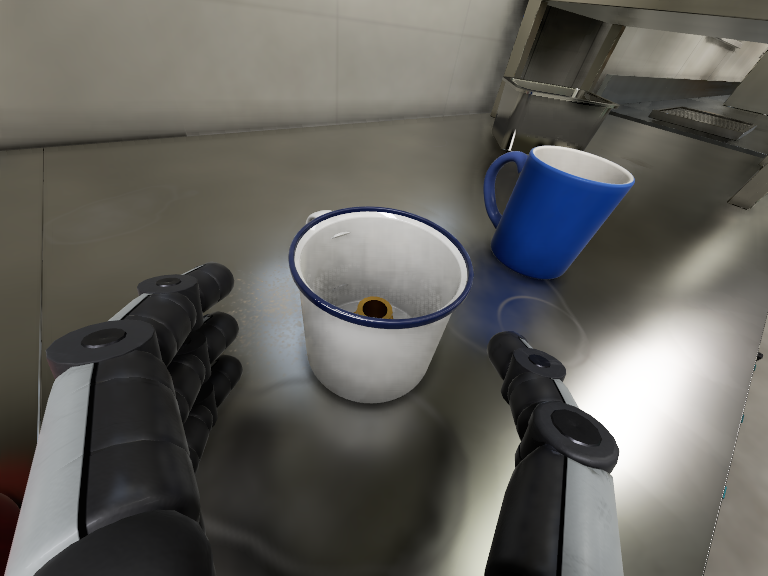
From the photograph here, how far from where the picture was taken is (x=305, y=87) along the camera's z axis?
18.56 inches

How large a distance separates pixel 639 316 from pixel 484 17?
68.8cm

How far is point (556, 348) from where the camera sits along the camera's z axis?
0.212 metres

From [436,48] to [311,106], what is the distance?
0.296 m

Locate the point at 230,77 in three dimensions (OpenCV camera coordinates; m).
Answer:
(-0.218, -0.299, 0.405)

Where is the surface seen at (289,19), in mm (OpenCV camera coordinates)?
(-135, -383, 406)

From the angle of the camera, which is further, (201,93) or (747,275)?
(201,93)

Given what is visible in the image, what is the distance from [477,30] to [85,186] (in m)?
0.743

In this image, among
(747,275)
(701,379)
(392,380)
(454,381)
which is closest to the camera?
(392,380)

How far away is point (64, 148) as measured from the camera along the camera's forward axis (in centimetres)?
34.1

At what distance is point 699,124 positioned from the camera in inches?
38.97

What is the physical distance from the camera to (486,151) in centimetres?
53.4

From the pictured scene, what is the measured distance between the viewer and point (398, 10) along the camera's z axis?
0.487 m

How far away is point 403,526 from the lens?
0.127 meters

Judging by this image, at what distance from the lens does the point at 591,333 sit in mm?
228

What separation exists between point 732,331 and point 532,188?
22.3 centimetres

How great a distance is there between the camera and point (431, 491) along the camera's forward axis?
5.44 inches

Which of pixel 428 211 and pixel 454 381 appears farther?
pixel 428 211

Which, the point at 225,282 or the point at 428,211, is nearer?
the point at 225,282

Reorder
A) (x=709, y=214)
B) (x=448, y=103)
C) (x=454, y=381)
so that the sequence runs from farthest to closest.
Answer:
(x=448, y=103), (x=709, y=214), (x=454, y=381)

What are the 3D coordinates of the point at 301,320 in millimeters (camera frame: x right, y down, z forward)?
(-59, 23, 202)

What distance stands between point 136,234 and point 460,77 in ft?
2.346

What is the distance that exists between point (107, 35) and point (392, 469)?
517 millimetres
